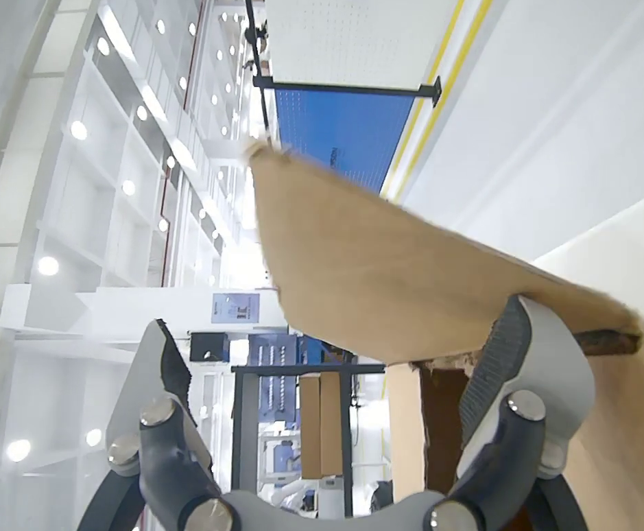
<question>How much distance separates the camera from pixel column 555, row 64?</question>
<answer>It's about 106.7 cm away.</answer>
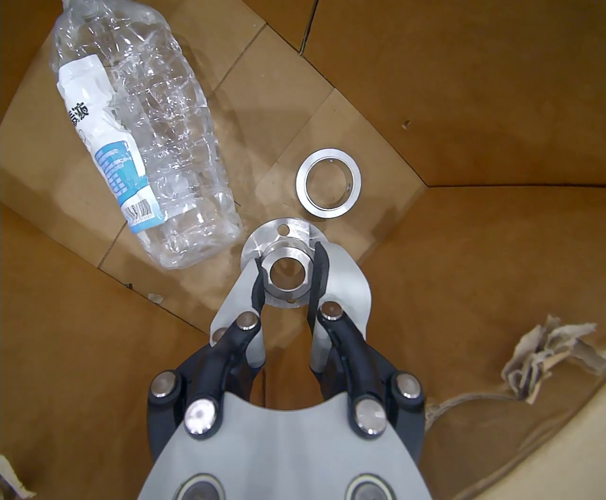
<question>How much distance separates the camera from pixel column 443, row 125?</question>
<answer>It's about 11.8 cm away.</answer>
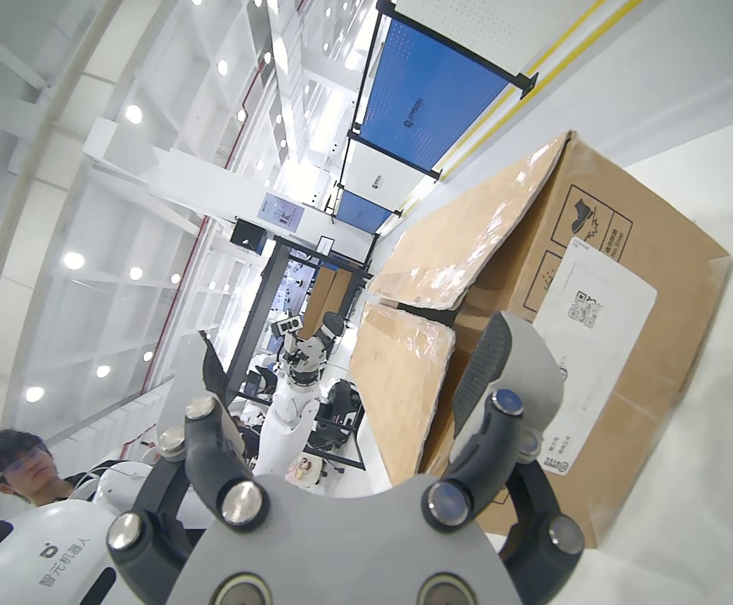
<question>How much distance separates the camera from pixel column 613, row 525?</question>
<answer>It's about 18.6 cm away.</answer>
